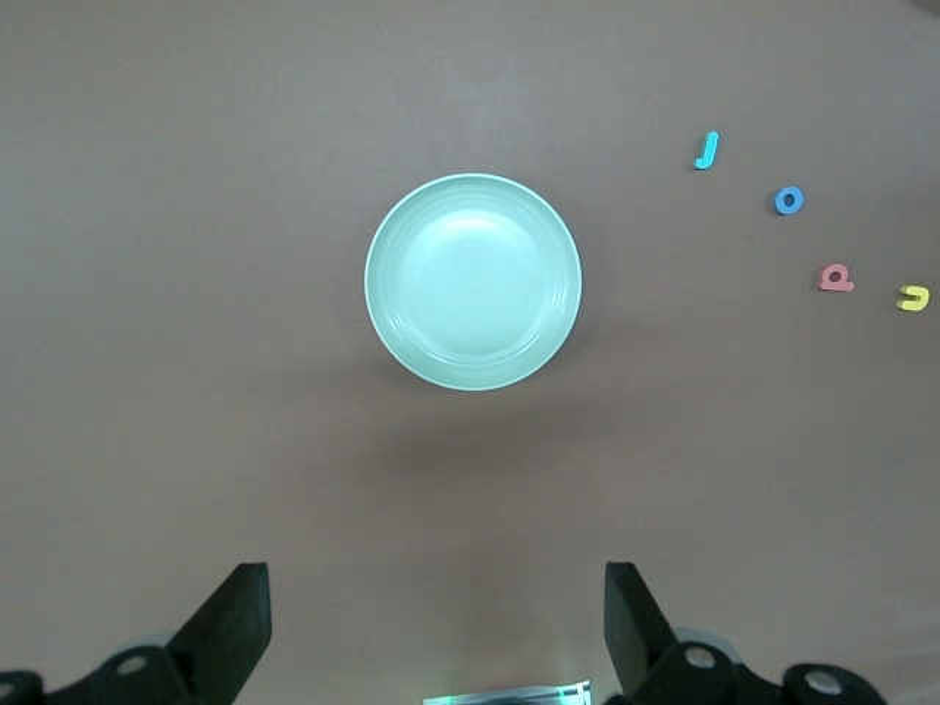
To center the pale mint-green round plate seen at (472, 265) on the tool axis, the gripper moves 0.007m right and 0.117m up.
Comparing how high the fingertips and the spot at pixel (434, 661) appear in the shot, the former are higher.
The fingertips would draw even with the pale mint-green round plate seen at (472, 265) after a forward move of 0.380m.
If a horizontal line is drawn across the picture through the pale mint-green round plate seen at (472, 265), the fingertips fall below it.
